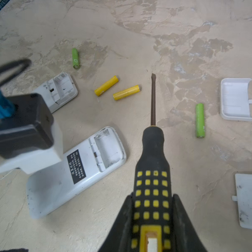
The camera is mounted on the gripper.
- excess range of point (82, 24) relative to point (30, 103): 21 centimetres
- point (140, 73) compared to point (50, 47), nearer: point (140, 73)
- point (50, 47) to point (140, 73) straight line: 23 centimetres
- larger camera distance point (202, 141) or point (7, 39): point (7, 39)
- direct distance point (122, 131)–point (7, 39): 40 centimetres
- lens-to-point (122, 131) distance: 21 centimetres
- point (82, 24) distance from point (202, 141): 34 centimetres
